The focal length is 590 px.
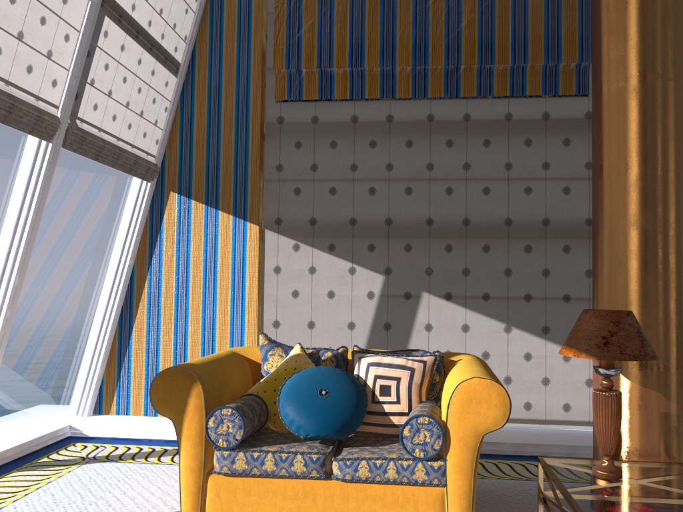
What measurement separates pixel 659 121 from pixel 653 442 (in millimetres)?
1698

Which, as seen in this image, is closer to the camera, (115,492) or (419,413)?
(419,413)

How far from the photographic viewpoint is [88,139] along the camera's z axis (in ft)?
13.5

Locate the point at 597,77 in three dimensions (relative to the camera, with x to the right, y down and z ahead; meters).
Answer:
(1.40, -1.07, 3.40)

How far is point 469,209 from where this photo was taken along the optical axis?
198 inches

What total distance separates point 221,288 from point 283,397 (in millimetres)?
2292

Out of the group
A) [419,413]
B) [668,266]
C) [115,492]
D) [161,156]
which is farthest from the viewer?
[161,156]

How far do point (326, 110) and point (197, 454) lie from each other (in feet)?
10.6

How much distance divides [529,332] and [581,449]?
992mm

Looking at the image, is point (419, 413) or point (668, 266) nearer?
point (419, 413)

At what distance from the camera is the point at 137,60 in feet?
14.9

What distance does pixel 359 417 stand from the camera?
3.07 meters

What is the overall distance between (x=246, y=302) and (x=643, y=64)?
11.4 ft

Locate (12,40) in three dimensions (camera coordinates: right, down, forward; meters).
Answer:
(-1.90, -1.23, 3.28)

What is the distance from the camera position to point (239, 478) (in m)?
3.01

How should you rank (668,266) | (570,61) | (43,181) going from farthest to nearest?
(570,61) → (43,181) → (668,266)

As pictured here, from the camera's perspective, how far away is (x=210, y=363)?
131 inches

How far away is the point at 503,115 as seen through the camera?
5.04 m

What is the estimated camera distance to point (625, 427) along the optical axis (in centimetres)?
316

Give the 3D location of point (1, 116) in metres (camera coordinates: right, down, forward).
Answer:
(-1.97, -0.82, 3.31)

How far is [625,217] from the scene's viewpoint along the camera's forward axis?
10.5 ft

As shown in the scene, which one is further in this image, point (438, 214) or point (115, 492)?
point (438, 214)

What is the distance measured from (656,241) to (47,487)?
3.81 metres
